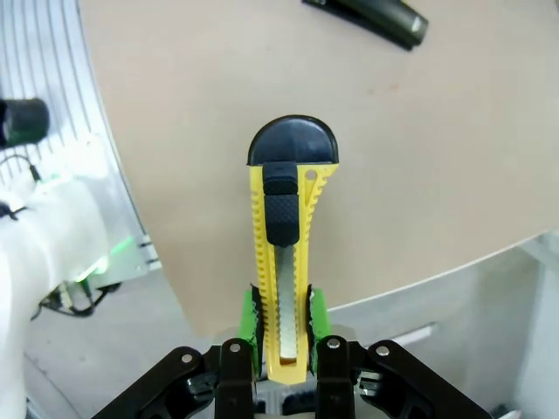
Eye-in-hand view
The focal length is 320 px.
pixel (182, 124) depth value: 11.5 inches.
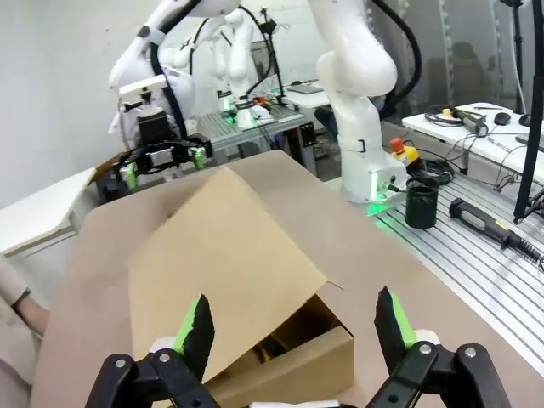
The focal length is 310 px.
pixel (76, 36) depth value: 87.8 inches.
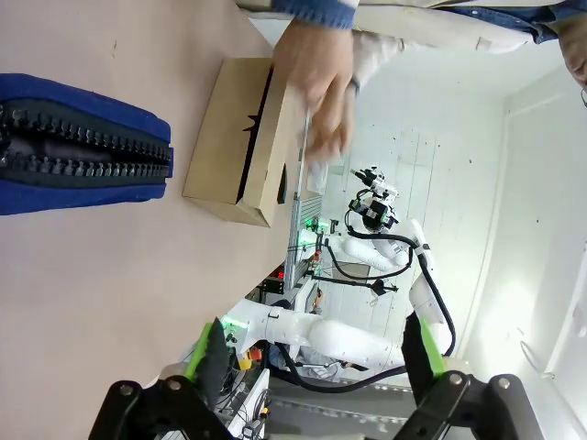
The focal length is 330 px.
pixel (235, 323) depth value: 38.8 inches.
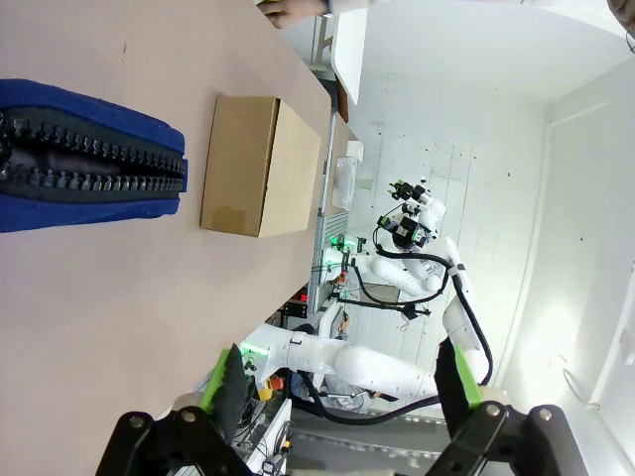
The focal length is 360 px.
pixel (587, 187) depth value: 85.2 inches.
